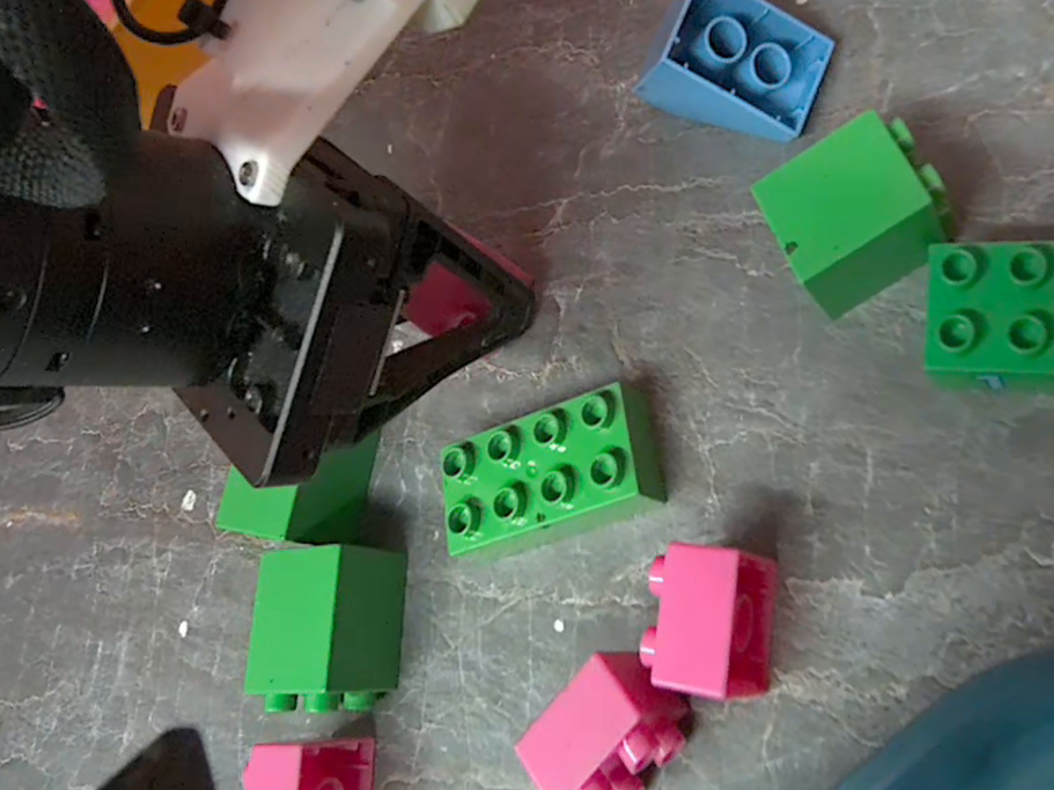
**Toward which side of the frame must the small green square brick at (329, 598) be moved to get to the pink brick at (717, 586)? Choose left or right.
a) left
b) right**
b

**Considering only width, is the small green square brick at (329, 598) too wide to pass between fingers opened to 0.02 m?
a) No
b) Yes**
b

